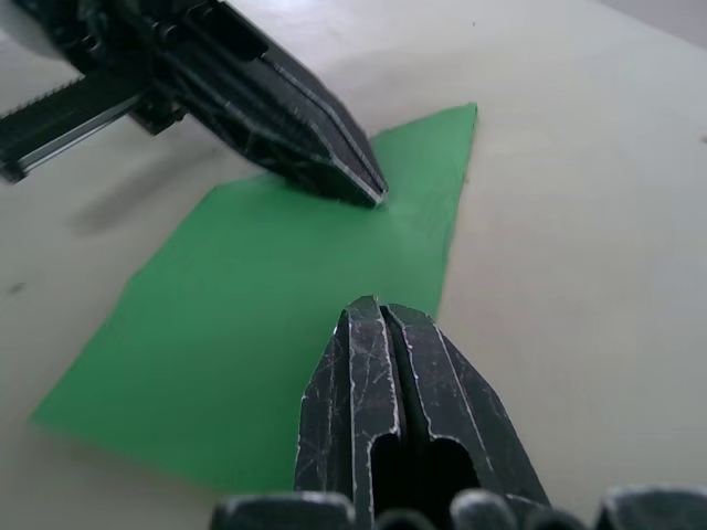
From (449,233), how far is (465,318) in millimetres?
29

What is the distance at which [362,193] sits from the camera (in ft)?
0.421

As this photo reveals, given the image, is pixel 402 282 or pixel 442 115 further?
pixel 442 115

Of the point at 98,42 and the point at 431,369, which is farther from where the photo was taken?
the point at 98,42

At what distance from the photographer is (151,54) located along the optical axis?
0.123 metres

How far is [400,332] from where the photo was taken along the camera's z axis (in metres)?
0.076

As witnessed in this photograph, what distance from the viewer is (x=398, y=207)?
134mm

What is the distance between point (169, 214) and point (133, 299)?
0.034 meters

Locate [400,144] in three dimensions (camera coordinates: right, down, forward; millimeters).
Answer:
(17, -42, 156)

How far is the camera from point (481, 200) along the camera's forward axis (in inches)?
5.38

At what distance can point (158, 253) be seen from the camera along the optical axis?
12.9 cm

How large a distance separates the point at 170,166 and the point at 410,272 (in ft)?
0.327

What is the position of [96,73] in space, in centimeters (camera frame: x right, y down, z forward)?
(-7.6, -5.6, 12.7)

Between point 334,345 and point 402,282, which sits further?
point 402,282

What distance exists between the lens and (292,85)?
123 millimetres

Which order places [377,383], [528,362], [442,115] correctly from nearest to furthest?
[377,383] → [528,362] → [442,115]

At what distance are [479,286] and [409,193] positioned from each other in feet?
0.128

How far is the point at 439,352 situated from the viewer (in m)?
0.071

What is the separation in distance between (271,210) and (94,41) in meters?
0.071

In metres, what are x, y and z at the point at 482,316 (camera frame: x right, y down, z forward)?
(0.033, 0.014, 0.110)

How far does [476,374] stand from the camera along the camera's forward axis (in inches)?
2.74

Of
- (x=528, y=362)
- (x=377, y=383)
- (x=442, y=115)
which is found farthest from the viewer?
(x=442, y=115)

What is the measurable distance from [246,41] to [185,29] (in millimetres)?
17
